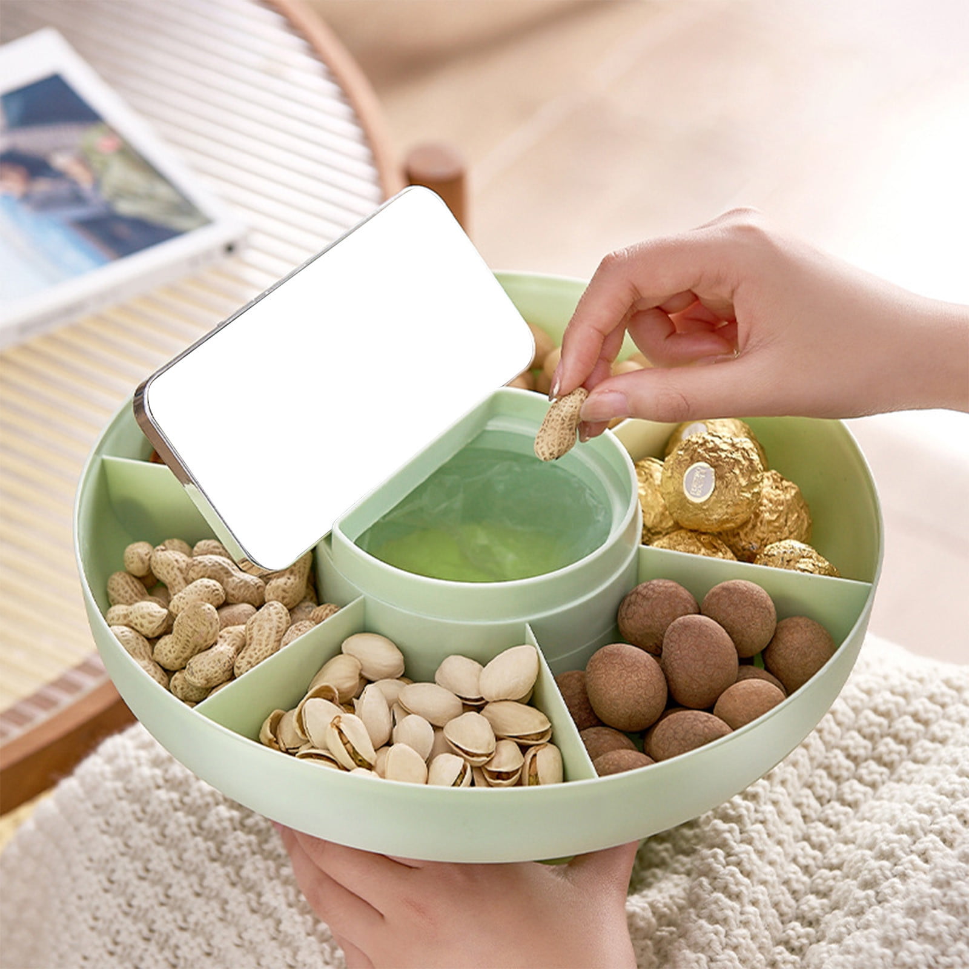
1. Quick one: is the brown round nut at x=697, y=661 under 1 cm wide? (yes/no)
no
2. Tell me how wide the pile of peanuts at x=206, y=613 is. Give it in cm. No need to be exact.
8
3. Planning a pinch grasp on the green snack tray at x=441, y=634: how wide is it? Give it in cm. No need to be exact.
25
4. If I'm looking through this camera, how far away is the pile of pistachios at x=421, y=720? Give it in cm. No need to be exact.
61
